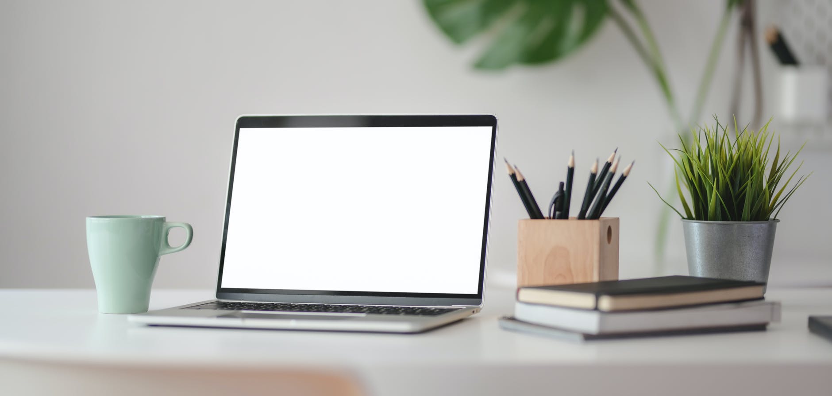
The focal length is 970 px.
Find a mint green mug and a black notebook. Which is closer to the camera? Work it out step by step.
Mint green mug: pixel (128, 258), depth: about 98.2 cm
Black notebook: pixel (642, 293), depth: about 83.9 cm
Comparison: 83.9 < 98.2
Answer: black notebook
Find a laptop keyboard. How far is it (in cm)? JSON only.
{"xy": [318, 308], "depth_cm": 96.5}
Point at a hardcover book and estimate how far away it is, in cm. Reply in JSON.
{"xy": [584, 336], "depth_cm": 83.2}
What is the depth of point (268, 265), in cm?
104.4
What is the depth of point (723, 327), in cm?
87.4
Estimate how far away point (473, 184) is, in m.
1.026
